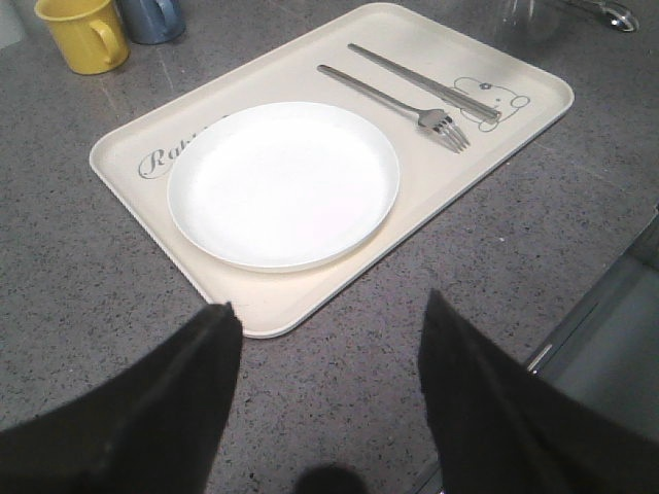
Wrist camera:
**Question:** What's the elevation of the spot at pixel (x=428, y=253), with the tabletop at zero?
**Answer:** about 0.0 centimetres

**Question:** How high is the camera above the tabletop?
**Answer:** about 30.1 centimetres

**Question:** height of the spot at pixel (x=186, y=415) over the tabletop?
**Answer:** about 21.4 centimetres

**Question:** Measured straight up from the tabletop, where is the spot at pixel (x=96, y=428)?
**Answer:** about 23.3 centimetres

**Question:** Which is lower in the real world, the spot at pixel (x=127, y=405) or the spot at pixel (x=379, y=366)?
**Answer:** the spot at pixel (x=379, y=366)

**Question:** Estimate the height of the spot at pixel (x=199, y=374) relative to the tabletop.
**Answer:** about 21.4 centimetres

